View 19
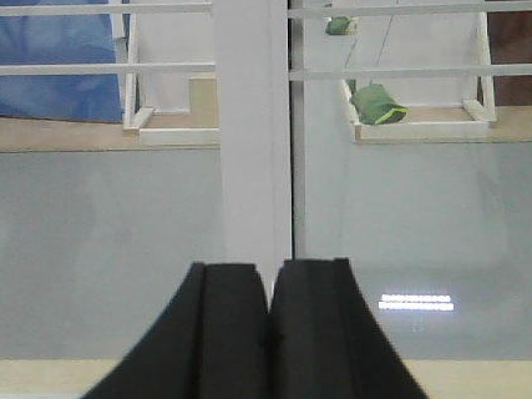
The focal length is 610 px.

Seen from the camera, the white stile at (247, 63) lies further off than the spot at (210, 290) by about 0.532 metres.
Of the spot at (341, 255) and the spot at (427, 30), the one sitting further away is the spot at (341, 255).
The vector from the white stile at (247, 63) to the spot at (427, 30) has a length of 0.190 metres.
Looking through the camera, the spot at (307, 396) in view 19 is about 0.081 metres away.
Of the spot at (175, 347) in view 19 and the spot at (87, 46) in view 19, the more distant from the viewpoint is the spot at (87, 46) in view 19.
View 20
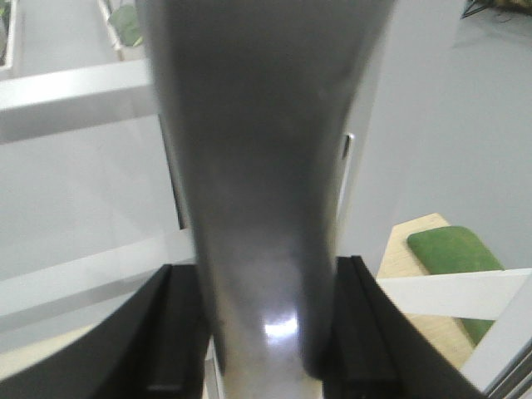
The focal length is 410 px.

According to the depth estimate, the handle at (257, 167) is 0.066 metres from the camera.
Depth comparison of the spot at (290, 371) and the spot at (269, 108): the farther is the spot at (290, 371).
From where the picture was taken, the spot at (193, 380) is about 0.084 metres away.
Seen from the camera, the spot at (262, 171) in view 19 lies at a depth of 0.685 metres.
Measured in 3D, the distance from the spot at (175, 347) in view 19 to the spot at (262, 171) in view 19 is 0.597 metres.
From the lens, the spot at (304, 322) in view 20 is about 0.088 metres away.
